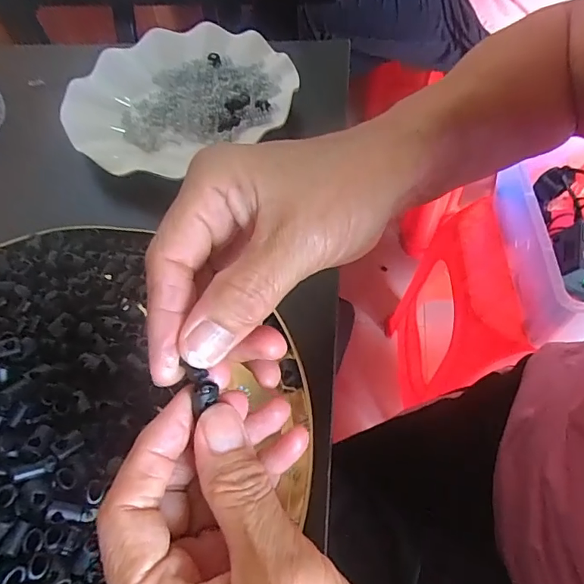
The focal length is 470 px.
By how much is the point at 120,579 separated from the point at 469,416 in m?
0.37

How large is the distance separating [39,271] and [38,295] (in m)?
0.02

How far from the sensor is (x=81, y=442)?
0.796ft

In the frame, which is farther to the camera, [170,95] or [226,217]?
[170,95]

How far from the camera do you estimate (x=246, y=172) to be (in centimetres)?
18.3

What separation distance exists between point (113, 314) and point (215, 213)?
0.15m

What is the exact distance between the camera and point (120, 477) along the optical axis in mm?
158

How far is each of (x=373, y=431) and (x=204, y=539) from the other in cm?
30.2

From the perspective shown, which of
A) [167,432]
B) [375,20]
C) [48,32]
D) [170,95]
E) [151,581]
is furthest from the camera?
[375,20]

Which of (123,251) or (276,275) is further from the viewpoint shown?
(123,251)

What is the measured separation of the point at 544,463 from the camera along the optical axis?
12.01 inches

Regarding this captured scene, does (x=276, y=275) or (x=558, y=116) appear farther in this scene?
(x=558, y=116)

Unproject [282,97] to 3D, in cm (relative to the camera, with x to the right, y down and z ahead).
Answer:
(-0.7, -15.6, 38.0)

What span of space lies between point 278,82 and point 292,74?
1.3 cm

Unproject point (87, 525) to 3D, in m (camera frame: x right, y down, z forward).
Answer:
(-0.098, 0.112, 0.228)

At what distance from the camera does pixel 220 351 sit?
0.579 ft

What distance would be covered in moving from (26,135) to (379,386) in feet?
2.83

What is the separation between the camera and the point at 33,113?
1.480 feet

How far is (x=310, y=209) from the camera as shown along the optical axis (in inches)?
6.99

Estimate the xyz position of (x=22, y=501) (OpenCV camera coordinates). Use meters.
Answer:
(-0.127, 0.099, 0.225)

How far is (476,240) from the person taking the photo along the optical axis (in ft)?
2.08

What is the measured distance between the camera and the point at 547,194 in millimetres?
635

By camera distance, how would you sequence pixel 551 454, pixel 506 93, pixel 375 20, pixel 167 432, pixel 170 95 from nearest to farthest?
pixel 167 432 → pixel 506 93 → pixel 551 454 → pixel 170 95 → pixel 375 20
